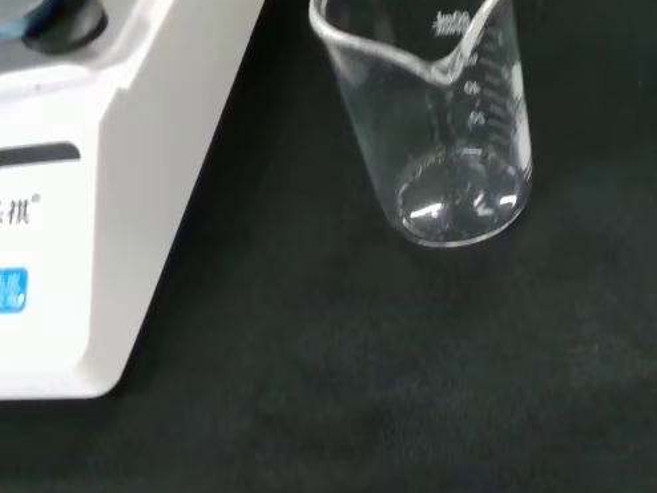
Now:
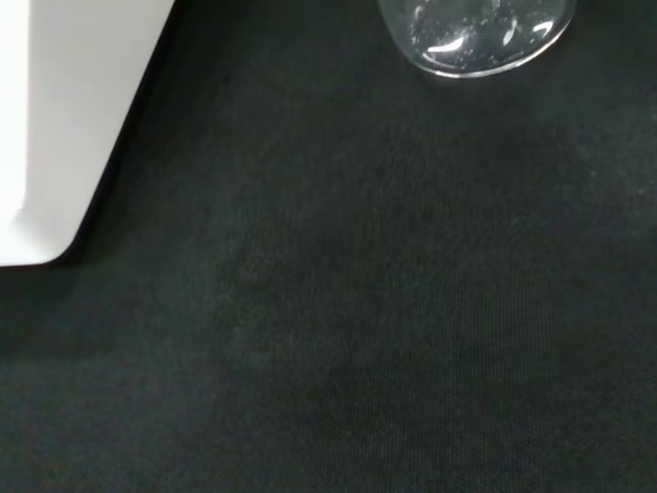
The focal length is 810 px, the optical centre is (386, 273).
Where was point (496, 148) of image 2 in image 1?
[467, 307]
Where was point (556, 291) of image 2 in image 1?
[515, 430]
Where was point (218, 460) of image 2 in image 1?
out of view
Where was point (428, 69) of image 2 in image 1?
[412, 239]
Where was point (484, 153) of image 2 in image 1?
[458, 311]
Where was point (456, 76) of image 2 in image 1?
[435, 246]
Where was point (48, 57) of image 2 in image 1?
[109, 229]
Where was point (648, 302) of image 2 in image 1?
[585, 441]
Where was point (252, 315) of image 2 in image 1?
[269, 443]
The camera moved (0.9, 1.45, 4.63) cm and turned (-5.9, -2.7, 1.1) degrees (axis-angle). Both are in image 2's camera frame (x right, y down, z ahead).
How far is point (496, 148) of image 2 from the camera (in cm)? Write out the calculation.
Same point in image 1: (467, 307)
Lens distortion: small
Corrected for the turn = (467, 307) rotated by (5.9, 2.7, -1.1) degrees = (506, 222)
Disparity in y = 222 - 148 = 74 px
Pixels from centre = 222 - 273 = -51 px
Depth = (focal length × move down - pixels from centre × move ahead) / disparity = (810 × 1.45 - (-51) × 4.63) / 74 = (1174.5 - (-236.13)) / 74 = 1410.63 / 74 = 19.1 cm
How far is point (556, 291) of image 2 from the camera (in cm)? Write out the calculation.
Same point in image 1: (515, 430)
Lens distortion: small
Corrected for the turn = (515, 430) rotated by (5.9, 2.7, -1.1) degrees = (555, 343)
Disparity in y = 343 - 291 = 52 px
Pixels from centre = 343 - 273 = 70 px
Depth = (focal length × move down - pixels from centre × move ahead) / disparity = (810 × 1.45 - 70 × 4.63) / 52 = (1174.5 - 324.1) / 52 = 850.4 / 52 = 16.4 cm
